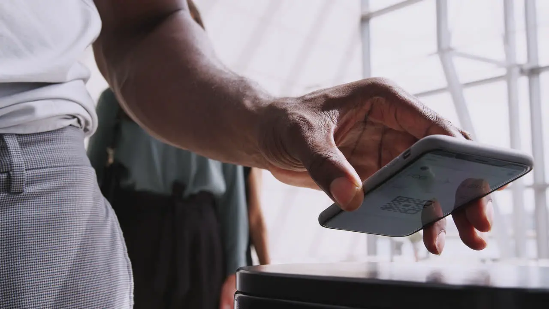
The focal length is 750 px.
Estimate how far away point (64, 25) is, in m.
0.61
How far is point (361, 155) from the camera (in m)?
0.62
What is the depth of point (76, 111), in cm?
61.1
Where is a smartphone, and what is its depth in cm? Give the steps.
Location: (429, 185)
Opposite edges: (321, 224), (524, 153)
Apparent size = √((524 − 321)² + (224 − 153)²) = 215 px
Physical size ≈ 14.1 cm
Distance = focal length × physical size / apparent size = 750 × 14.1 / 215 = 49.2 cm
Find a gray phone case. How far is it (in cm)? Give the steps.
Location: (425, 148)
Opposite edges: (318, 216), (529, 155)
Apparent size = √((529 − 318)² + (216 − 155)²) = 220 px
Physical size ≈ 13.4 cm
Distance = focal length × physical size / apparent size = 750 × 13.4 / 220 = 45.7 cm
